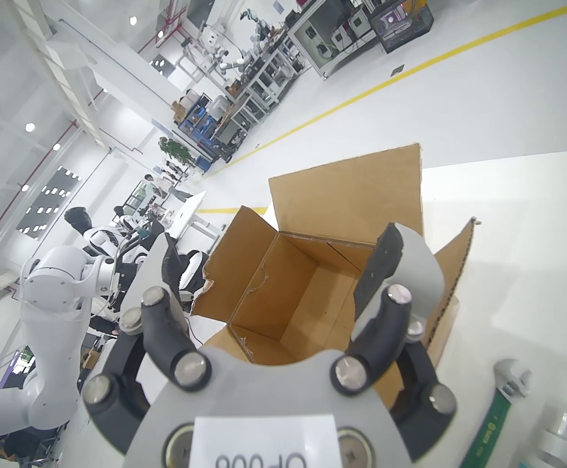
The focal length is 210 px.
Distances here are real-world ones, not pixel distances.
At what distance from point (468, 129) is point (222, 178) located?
4.393 m

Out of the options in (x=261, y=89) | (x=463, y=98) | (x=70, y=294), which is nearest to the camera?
(x=70, y=294)

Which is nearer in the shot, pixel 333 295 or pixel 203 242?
pixel 333 295

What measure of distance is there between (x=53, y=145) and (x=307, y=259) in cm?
862.3

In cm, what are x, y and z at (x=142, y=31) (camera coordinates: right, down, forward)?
(-353.6, -510.1, 519.5)

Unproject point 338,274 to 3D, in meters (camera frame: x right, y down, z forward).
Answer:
(0.143, 0.118, 0.490)

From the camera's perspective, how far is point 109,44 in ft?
14.049

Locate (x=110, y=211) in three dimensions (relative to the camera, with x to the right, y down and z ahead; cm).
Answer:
(-495.8, -37.2, 615.1)

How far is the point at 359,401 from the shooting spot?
0.167 feet

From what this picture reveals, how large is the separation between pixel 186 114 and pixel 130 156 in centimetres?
269.6

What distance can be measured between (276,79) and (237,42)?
4.732 ft

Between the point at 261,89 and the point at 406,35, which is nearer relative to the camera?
the point at 406,35

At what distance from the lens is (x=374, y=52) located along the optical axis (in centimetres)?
254.1

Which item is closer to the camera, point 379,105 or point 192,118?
point 379,105

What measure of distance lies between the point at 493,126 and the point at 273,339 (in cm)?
150.4

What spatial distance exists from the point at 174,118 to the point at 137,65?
1.346 meters

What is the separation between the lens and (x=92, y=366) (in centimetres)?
376.6

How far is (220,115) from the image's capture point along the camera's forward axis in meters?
5.119

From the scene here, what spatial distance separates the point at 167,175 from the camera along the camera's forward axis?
645.7 centimetres

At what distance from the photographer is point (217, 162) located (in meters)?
5.902

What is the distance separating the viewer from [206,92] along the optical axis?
536.5 cm

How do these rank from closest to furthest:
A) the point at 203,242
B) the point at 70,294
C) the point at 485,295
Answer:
the point at 485,295 → the point at 70,294 → the point at 203,242

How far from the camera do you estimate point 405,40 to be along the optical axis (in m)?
2.065
